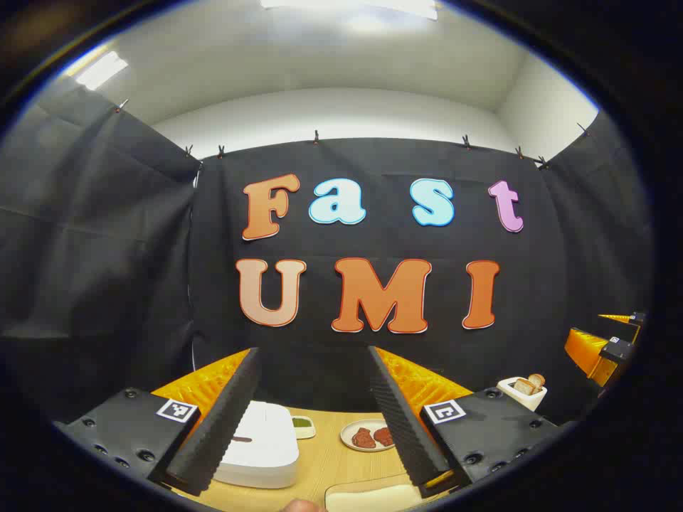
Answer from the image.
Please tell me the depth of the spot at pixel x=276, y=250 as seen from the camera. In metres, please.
0.932m

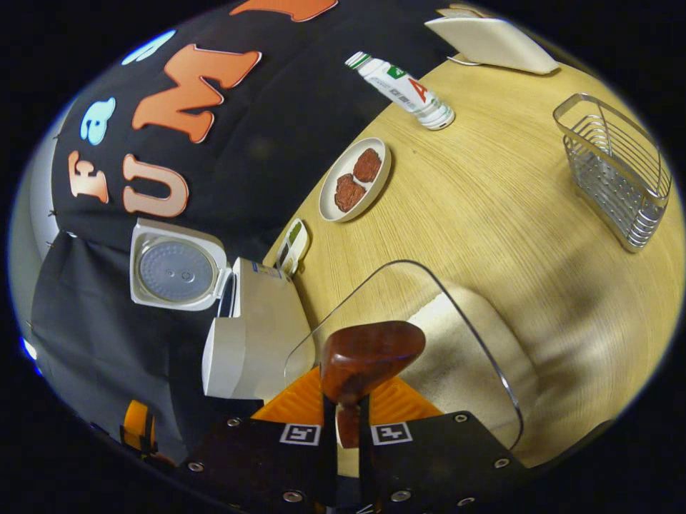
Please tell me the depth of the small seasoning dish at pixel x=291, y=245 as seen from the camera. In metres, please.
0.594m

